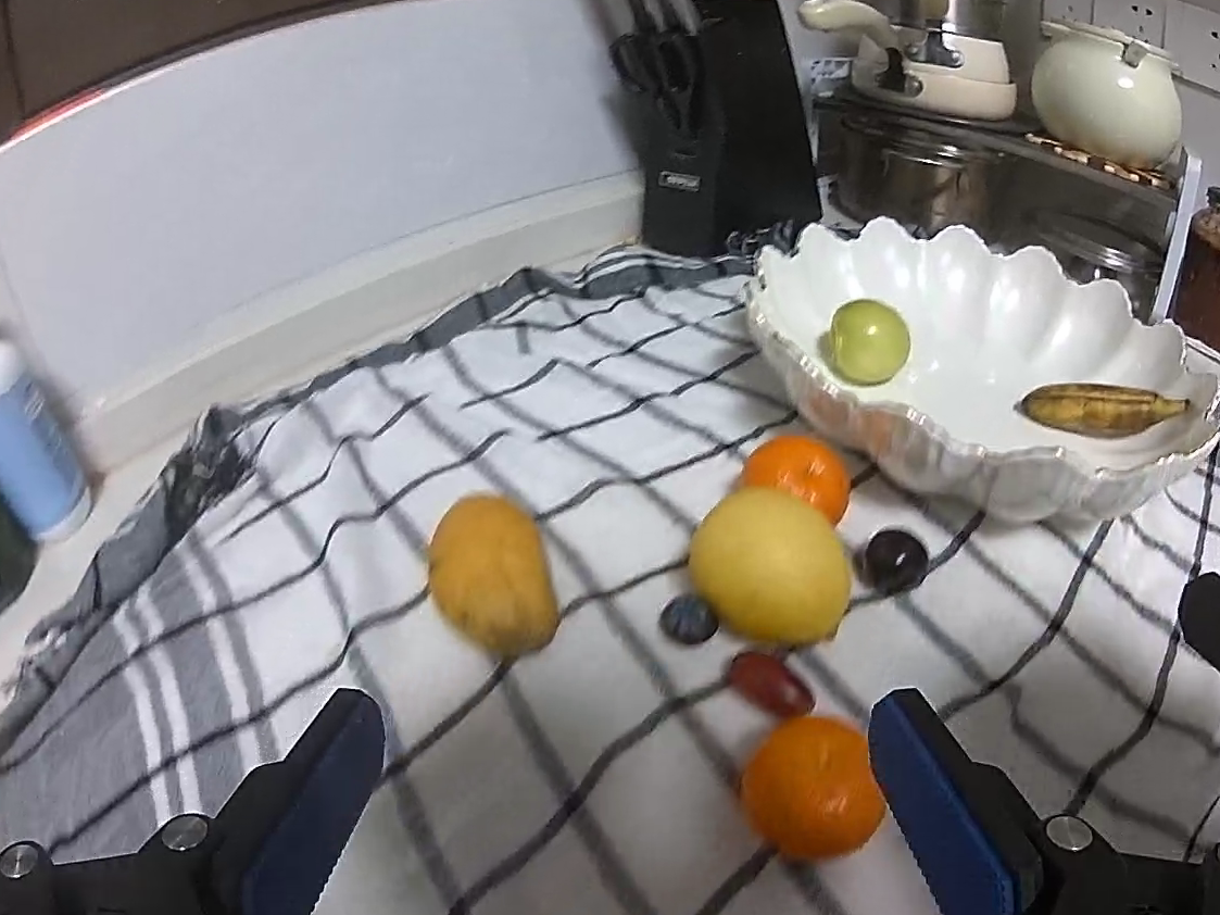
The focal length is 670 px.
**Question:** The red date doesn't move. Which direction in the frame, up or down, does the browned banana have to travel to reach it?
**Answer:** Down

**Question:** Which lateral direction should the rack seen at column 1014, row 143 be displaced in so that it is horizontally centred in the frame, the camera remaining stationary?
**Answer:** Left

**Question:** Without touching the camera, which way should the dark plum be moved sideways so that it's centred horizontally in the frame?
**Answer:** Left

**Question:** What displacement of the green round fruit seen at column 870, row 341, in camera-frame left/right, up/down and forward/back, would make it coincide with the large yellow fruit seen at column 770, row 575?
**Answer:** Left by 87 mm, down by 116 mm and back by 123 mm

**Question:** Toward the checked cloth seen at column 526, row 885, how far does the browned banana seen at column 1107, row 409 need to go in each camera direction: left/right, up/down, forward/back?
**Answer:** Left by 300 mm, down by 175 mm and back by 114 mm

**Question:** What is the depth of the red date relative to the knife block seen at column 721, row 124, as seen from the camera: closer or farther?
**Answer:** Closer

**Question:** Across the image, toward the small blue fruit seen at column 691, row 621, which way does the rack seen at column 1014, row 143 need to go? Left or right?
**Answer:** Left

**Question:** If you start at the green round fruit seen at column 870, row 341 and move toward the mango in the picture, do you go down or up?
**Answer:** Down

